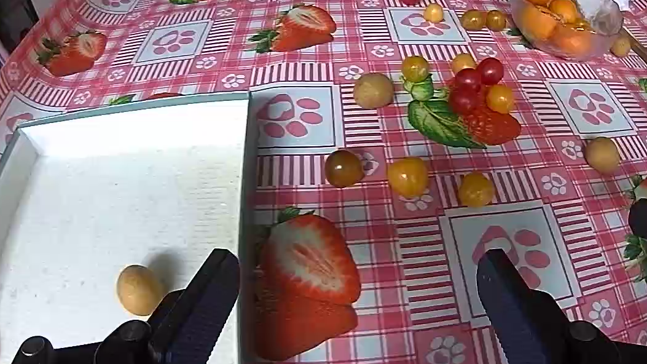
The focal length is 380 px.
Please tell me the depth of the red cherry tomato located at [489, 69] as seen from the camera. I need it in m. 0.284 metres
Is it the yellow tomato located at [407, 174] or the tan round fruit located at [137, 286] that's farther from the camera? the yellow tomato
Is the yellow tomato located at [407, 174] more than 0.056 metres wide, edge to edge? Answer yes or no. no
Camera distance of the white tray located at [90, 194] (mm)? 212 millimetres
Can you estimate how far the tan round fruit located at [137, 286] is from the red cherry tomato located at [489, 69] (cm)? 28.0 centimetres
